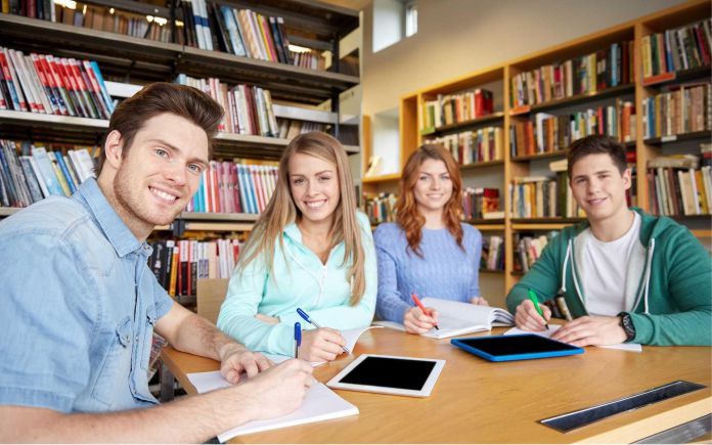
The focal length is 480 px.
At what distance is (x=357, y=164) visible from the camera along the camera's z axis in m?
3.28

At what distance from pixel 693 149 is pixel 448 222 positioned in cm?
205

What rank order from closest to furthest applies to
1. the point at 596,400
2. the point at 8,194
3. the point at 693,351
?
the point at 596,400, the point at 693,351, the point at 8,194

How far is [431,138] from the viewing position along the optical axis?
4.87 meters

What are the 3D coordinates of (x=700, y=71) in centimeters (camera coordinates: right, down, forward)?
(205, -90, 288)

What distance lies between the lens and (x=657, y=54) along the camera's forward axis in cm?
305

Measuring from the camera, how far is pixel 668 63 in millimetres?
3002

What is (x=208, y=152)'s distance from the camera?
45.5 inches

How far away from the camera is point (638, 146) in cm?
313

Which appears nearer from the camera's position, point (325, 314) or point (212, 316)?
point (325, 314)

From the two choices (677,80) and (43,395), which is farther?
(677,80)

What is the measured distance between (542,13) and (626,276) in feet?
10.5

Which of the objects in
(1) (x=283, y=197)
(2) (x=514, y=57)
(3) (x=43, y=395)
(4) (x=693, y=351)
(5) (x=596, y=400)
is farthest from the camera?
(2) (x=514, y=57)

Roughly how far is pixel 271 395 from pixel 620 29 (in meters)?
3.44

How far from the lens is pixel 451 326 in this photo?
143cm

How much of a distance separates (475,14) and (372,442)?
4.81m

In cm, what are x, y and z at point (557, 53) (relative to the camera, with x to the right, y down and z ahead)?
(152, -127, 366)

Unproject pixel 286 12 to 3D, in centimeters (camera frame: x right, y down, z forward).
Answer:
(-45, -136, 315)

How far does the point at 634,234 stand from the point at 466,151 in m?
2.82

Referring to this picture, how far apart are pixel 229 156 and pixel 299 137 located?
1660 mm

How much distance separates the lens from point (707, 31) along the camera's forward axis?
2820mm

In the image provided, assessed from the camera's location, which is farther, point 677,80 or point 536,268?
point 677,80

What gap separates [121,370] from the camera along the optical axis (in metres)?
0.88
